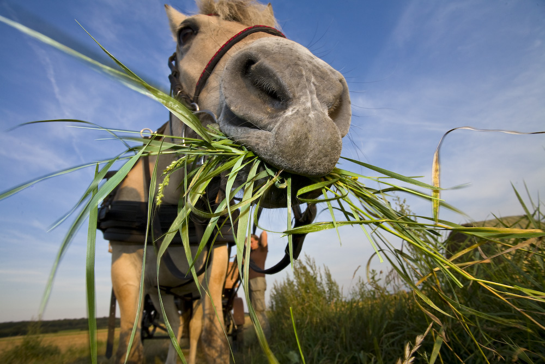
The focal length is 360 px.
Give the depth of the bridle at [194, 108] relative to the camera. [inches] Digits only. -> 27.0
what is distance of the red trim on bridle at [214, 61] to the camera
[inches] Digits only. -> 27.2
What is the distance between the camera and pixel [261, 92]? [inches] Digits only. -> 21.4
What's the depth to pixel [125, 216]? [inches] Digits only. -> 31.9
